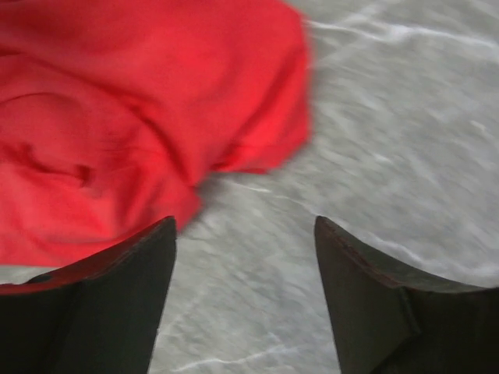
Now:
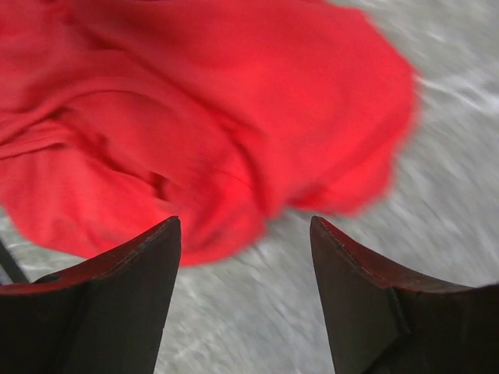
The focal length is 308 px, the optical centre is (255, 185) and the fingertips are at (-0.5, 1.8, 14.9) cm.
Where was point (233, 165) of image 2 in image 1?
[146, 141]
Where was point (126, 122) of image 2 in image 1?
[42, 124]
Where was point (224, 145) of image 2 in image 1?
[132, 123]
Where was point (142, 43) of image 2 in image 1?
[35, 43]
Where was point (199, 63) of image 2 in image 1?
[93, 50]
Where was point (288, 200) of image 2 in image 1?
[213, 166]
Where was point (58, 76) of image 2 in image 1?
out of view
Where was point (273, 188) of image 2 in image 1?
[188, 154]
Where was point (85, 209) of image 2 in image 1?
[26, 218]
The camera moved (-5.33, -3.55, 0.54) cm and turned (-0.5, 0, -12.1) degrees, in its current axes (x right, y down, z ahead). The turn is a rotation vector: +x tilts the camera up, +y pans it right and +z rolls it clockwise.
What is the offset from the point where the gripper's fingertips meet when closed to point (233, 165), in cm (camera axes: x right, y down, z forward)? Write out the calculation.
Same point in image 1: (146, 141)
Lens distortion: small
Corrected for the turn = (146, 141) rotated by (0.5, 0, 12.1) degrees = (158, 116)
Parallax in x = 158 - 233 = -75 px
Pixels from centre = 158 - 255 = -97 px
Depth = (focal length * move right - pixels from centre * move ahead) / parallax = (308 * (-5.33) - (-97) * 0.54) / (-75) = (-1641.64 - (-52.38)) / (-75) = -1589.26 / (-75) = 21.2 cm
Right of the camera = (x - centre x) * depth / focal length = (233 - 255) * 21.2 / 308 = -1.5 cm
Down from the camera = (y - centre y) * depth / focal length = (165 - 185) * 21.2 / 308 = -1.4 cm
Offset = (right, down, depth) - fingertips = (-1.5, -1.4, 21.2) - (-0.5, 1.8, 14.9) = (-1.0, -3.2, 6.3) cm
Between the fingers? no
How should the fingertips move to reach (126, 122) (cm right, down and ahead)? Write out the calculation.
Same point in image 1: (42, 124)
Lens distortion: small
Corrected for the turn = (42, 124) rotated by (0.5, 0, 12.1) degrees = (59, 78)
Parallax in x = 59 - 126 = -67 px
Pixels from centre = 59 - 255 = -196 px
Depth = (focal length * move right - pixels from centre * move ahead) / parallax = (308 * (-5.33) - (-196) * 0.54) / (-67) = (-1641.64 - (-105.84)) / (-67) = -1535.8 / (-67) = 22.9 cm
Right of the camera = (x - centre x) * depth / focal length = (126 - 255) * 22.9 / 308 = -9.6 cm
Down from the camera = (y - centre y) * depth / focal length = (122 - 185) * 22.9 / 308 = -4.7 cm
Offset = (right, down, depth) - fingertips = (-9.6, -4.7, 22.9) - (-0.5, 1.8, 14.9) = (-9.1, -6.5, 8.0) cm
Between the fingers? no
